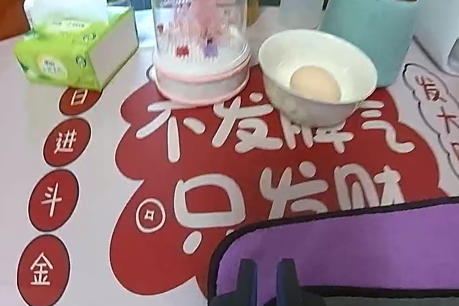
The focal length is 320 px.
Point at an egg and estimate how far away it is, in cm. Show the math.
Position in the image: (316, 77)
Edges: (291, 76), (340, 90)
Size in the image = √((340 − 291)² + (90 − 76)²) = 51 px
Real size ≈ 4.8 cm
Depth = focal length × real size ÷ size in the image = 320 × 4.8 ÷ 51 = 30.1 cm
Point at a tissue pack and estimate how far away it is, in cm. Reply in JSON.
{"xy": [77, 46], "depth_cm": 27.0}
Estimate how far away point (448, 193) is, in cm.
29.1
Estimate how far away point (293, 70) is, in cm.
30.4
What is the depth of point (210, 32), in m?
0.286
